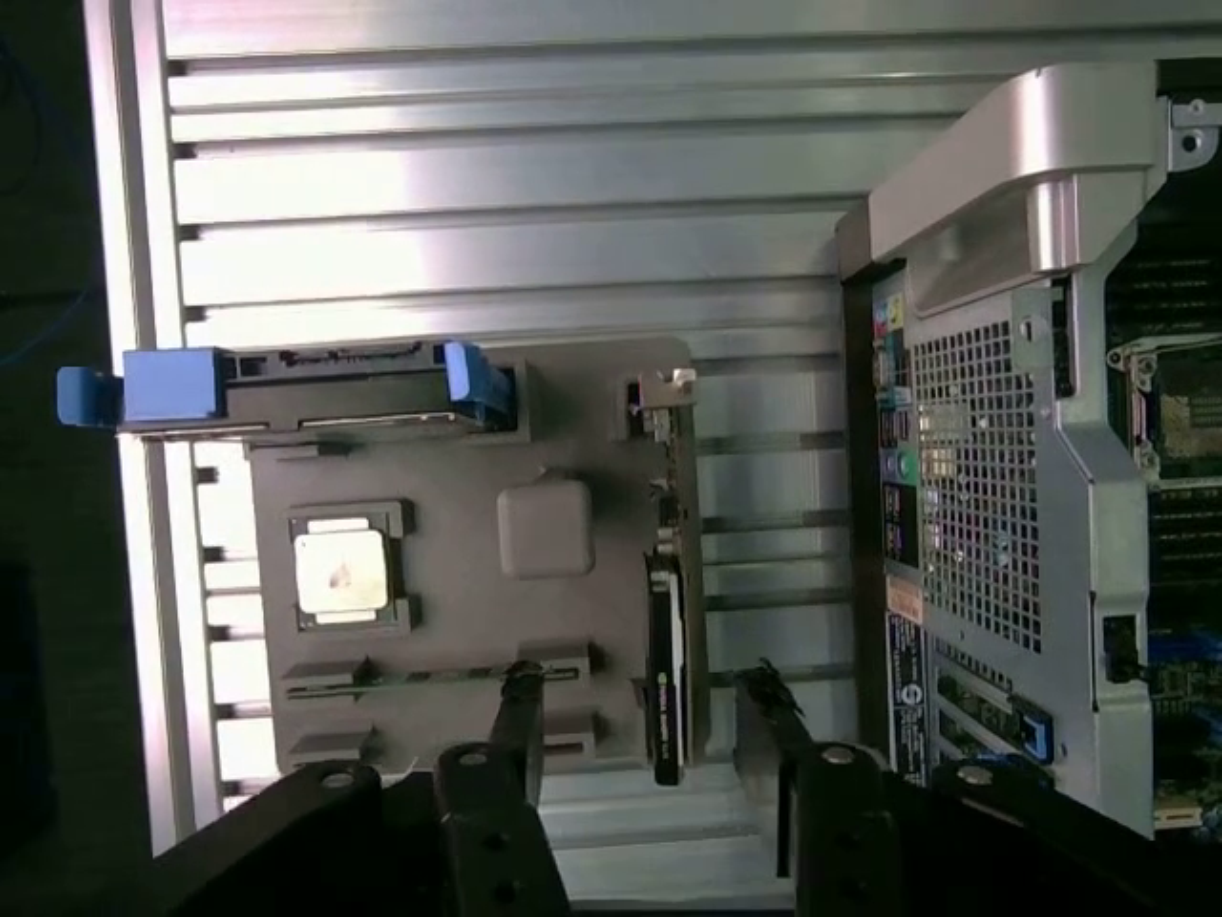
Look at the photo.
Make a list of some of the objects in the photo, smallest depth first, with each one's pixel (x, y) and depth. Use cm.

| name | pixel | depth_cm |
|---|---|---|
| silver computer case | [976, 272] | 27.6 |
| gray motherboard mockup | [403, 577] | 37.1 |

